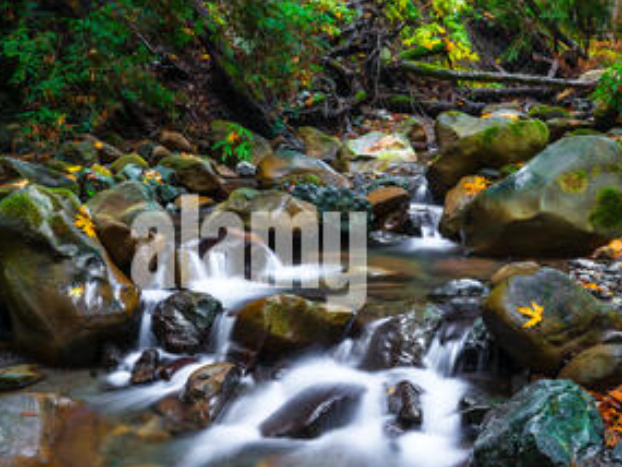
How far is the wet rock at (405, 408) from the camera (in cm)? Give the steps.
Edge pixels: (405, 380), (405, 430)
True size ≈ 34.5 cm
Size in pixels = 430 - 380 = 50 px
Focal length ≈ 510 px
Depth = focal length * true size / size in pixels = 510 * 34.5 / 50 = 351.9 cm
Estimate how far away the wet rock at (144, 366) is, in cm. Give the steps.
Edge pixels: (147, 348), (147, 384)
True size ≈ 29.0 cm
Size in pixels = 384 - 348 = 36 px
Depth = focal length * true size / size in pixels = 510 * 29.0 / 36 = 410.8 cm
